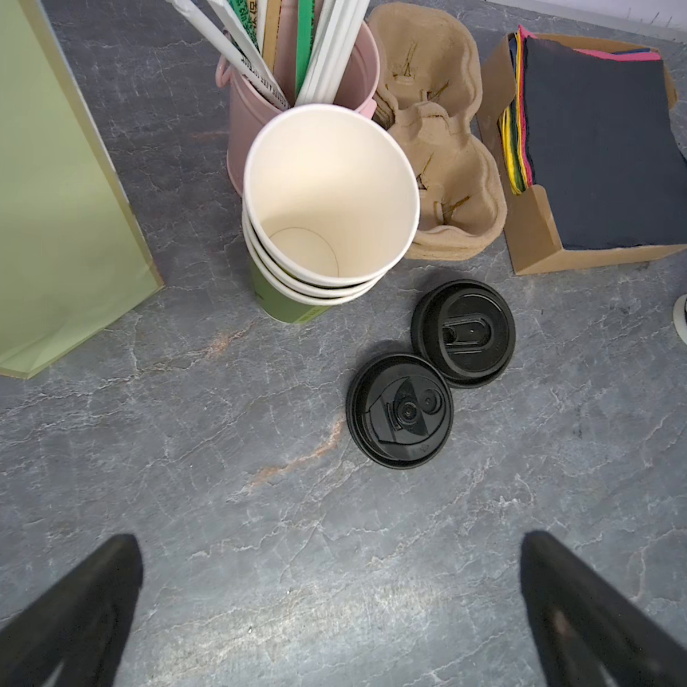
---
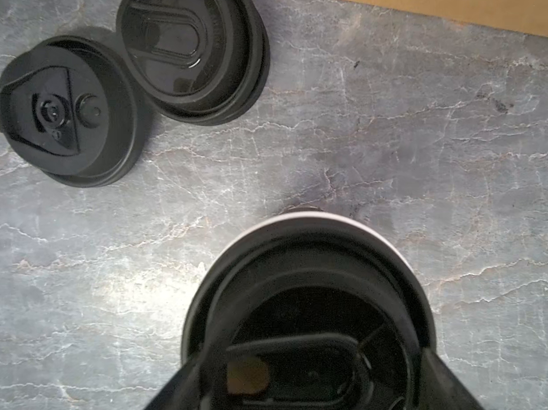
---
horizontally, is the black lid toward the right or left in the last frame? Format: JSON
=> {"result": "left"}
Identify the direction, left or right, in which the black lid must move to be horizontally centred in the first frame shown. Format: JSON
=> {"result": "left"}
